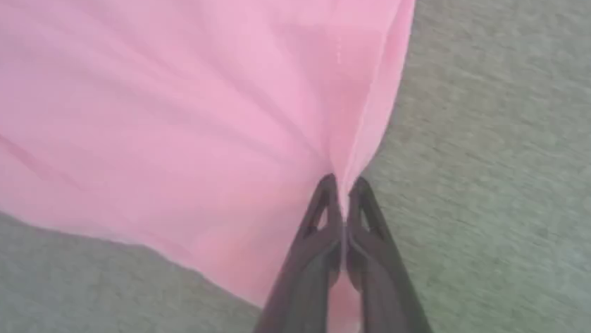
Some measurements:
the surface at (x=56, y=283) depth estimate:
13 centimeters
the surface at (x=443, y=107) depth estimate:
9 centimeters
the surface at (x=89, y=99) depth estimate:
11 centimeters
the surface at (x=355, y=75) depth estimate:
9 centimeters
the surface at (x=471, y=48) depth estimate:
9 centimeters
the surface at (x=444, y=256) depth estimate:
10 centimeters
